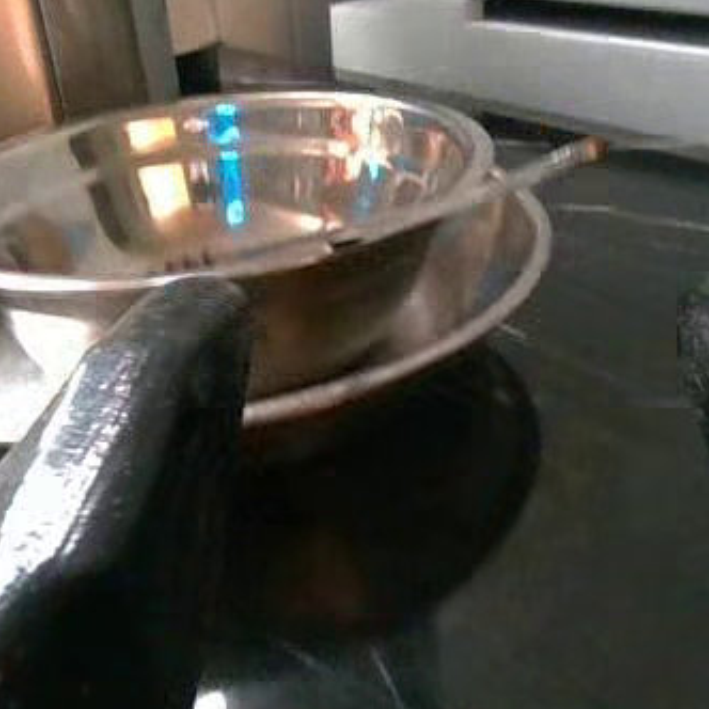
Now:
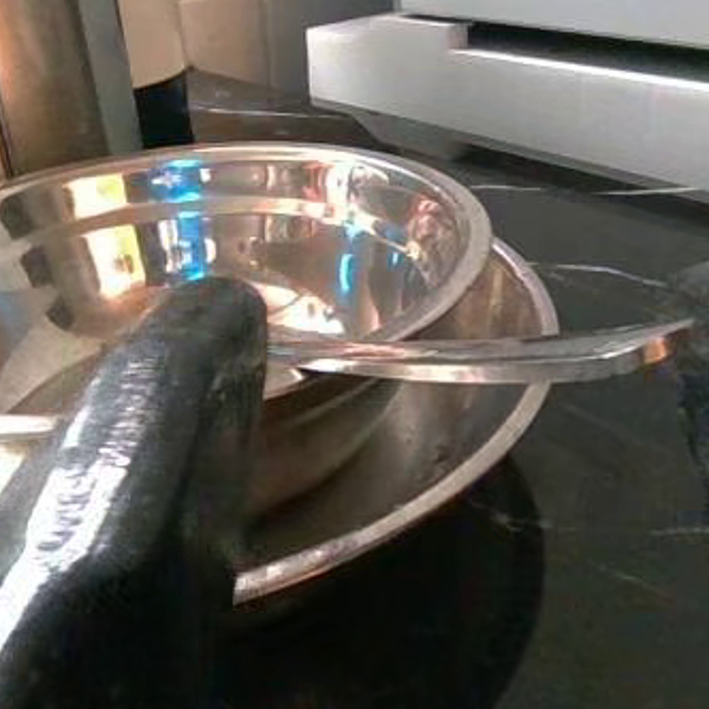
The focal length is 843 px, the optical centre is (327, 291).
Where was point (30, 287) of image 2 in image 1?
[93, 209]
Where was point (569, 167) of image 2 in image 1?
[579, 130]
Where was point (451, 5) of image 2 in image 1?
out of view
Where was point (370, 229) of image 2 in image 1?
[387, 163]
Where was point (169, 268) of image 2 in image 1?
[210, 201]
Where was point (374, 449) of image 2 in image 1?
[395, 344]
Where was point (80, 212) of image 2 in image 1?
[135, 148]
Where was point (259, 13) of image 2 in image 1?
out of view
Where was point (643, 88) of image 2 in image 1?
[649, 53]
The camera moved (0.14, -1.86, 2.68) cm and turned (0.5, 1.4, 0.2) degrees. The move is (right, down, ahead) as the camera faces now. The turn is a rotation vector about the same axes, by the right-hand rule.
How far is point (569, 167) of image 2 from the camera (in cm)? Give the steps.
Same point in image 1: (579, 130)
Lens distortion: small
With the camera's turn undone = (579, 130) rotated by (-0.5, -1.4, -0.2) degrees = (556, 138)
Shift in y = 138 - 167 = -29 px
Pixels from centre = 138 - 291 = -153 px
Depth = (focal length * move down - pixels from centre * move ahead) / shift = (843 * (-1.86) - (-153) * 2.68) / (-29) = (-1567.98 - (-410.04)) / (-29) = -1157.94 / (-29) = 39.9 cm
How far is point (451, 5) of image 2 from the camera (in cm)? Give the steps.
Same point in image 1: out of view, so can't triangulate
Depth by eye ≈ 44.5 cm
